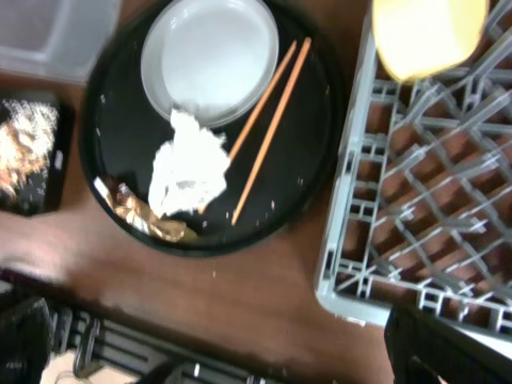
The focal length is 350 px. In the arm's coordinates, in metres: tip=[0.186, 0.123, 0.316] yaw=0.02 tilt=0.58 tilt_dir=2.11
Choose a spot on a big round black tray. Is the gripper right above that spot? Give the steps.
Big round black tray: pixel (125, 129)
Spot straight below the gripper: (301, 238)
Offset right in the picture ≈ -0.247 m
Offset up in the picture ≈ 0.150 m
Picture right, in the arm's axes = (cos(yaw), sin(yaw)) = (cos(0.02), sin(0.02)) = (1.000, 0.020)
Picture up, in the arm's axes = (-sin(yaw), cos(yaw)) = (-0.020, 1.000)
Move = offset right × picture right + offset up × picture up = -0.247 × (1.000, 0.020) + 0.150 × (-0.020, 1.000) = (-0.250, 0.145) m
Goal = tip + move = (0.186, 0.123) + (-0.250, 0.145) = (-0.064, 0.268) m
Length of the move = √((-0.250)² + 0.145²) = 0.289 m
Lined up (within 0.02 m)? 0.289 ≥ 0.02, so no
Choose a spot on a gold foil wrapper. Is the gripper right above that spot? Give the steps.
Gold foil wrapper: pixel (129, 207)
Spot straight below the gripper: (301, 238)
Offset right in the picture ≈ -0.220 m
Offset up in the picture ≈ 0.037 m
Picture right, in the arm's axes = (cos(yaw), sin(yaw)) = (cos(0.02), sin(0.02)) = (1.000, 0.020)
Picture up, in the arm's axes = (-sin(yaw), cos(yaw)) = (-0.020, 1.000)
Move = offset right × picture right + offset up × picture up = -0.220 × (1.000, 0.020) + 0.037 × (-0.020, 1.000) = (-0.221, 0.033) m
Goal = tip + move = (0.186, 0.123) + (-0.221, 0.033) = (-0.035, 0.156) m
Length of the move = √((-0.221)² + 0.033²) = 0.223 m
Lined up (within 0.02 m)? 0.223 ≥ 0.02, so no
